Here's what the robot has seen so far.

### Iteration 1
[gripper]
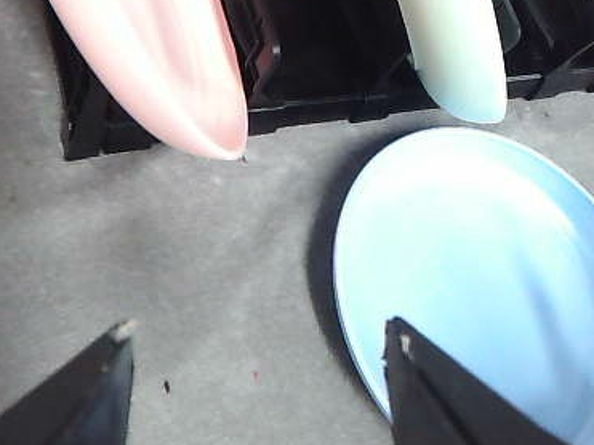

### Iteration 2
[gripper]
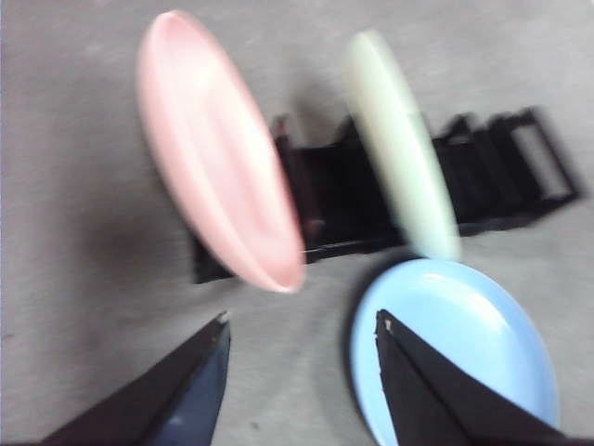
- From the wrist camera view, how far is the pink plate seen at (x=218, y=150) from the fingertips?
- The gap is 7.8 inches.
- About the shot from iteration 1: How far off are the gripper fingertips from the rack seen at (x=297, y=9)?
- roughly 12.6 inches
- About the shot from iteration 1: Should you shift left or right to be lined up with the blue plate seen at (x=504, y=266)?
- Right, no doubt.
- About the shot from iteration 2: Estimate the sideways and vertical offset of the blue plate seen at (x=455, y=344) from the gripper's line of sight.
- 5.6 inches to the right and 7.0 inches down in the gripper frame.
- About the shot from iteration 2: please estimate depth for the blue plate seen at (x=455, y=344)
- About 15.8 inches from the camera.
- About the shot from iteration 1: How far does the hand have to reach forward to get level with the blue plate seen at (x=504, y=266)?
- It's 10.5 inches.
